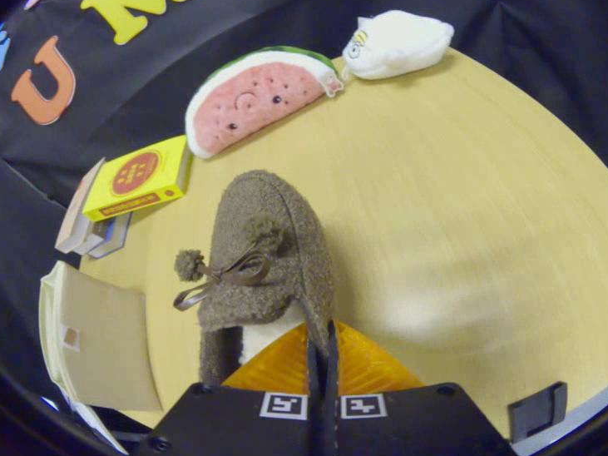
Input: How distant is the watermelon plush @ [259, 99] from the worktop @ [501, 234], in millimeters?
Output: around 402 millimeters
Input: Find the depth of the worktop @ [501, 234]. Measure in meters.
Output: around 0.201 meters
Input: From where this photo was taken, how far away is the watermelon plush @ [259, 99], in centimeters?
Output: around 38.4 centimeters
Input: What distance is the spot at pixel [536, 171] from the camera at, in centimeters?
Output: around 20.2 centimeters
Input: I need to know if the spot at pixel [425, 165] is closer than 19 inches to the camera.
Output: yes
